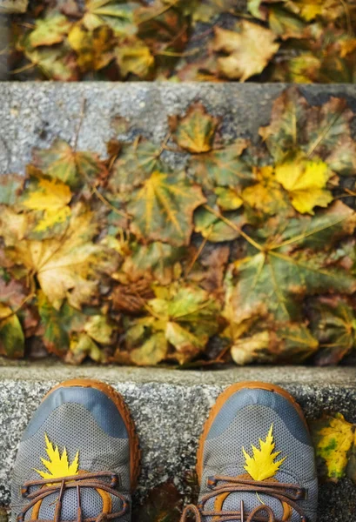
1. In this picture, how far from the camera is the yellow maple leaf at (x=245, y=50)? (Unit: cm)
91.7cm
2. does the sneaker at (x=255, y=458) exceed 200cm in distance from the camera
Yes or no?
no
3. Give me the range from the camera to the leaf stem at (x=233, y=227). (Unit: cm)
86.9cm
